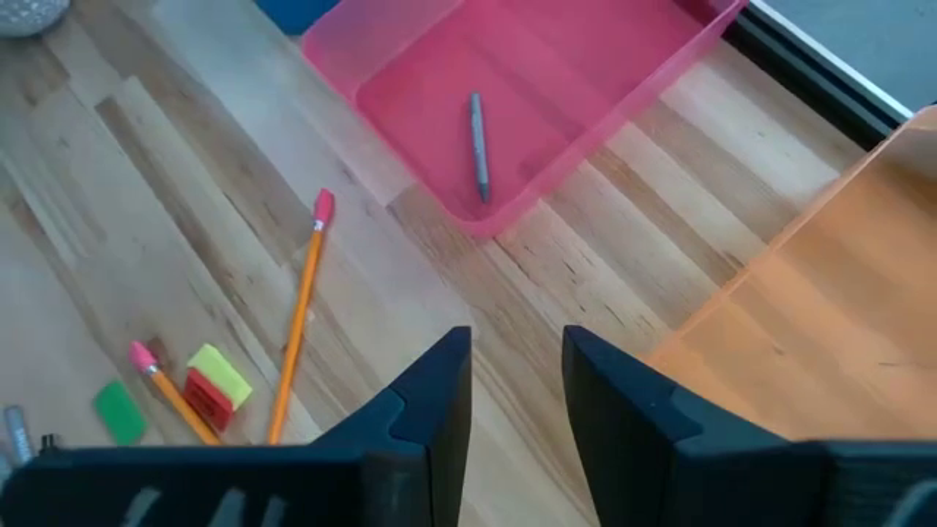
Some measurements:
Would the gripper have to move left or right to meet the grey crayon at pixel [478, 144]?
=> Left.
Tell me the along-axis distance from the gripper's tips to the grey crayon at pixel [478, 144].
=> About 26.3 cm.
